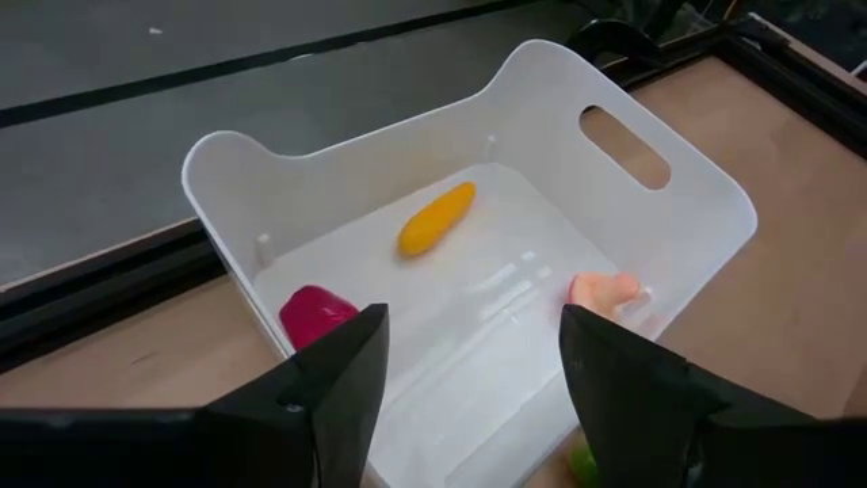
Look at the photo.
> Find the gripper displacement, left-right and up-down in the camera view, that aligns it with the white bin at pixel [305, 214]. (Unit: cm)
7.1 cm left, then 0.1 cm up.
> Quick check: fingertips to the white bin at pixel [305, 214], along the approach axis, how far? (Unit: cm)
9.9 cm.
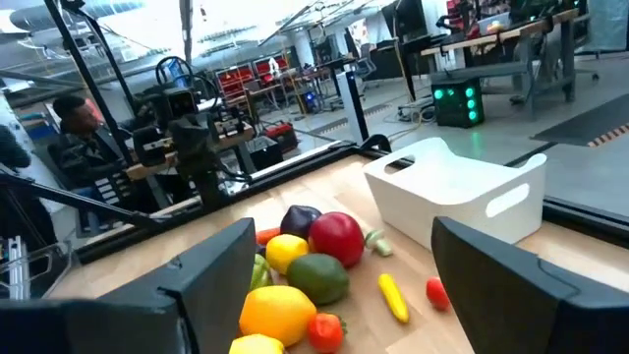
> Quick check: fingertips to the red apple at pixel [335, 232], along the approach axis, how far? (Unit: cm)
23.7 cm.
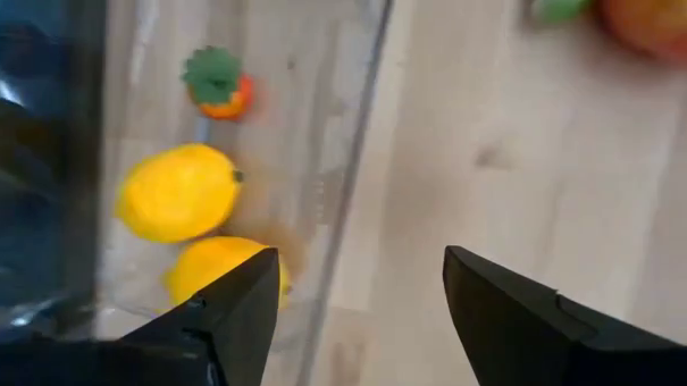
> Quick check: fingertips to the red apple at pixel [647, 22], along the approach axis, how far? (Unit: cm)
8.1 cm.
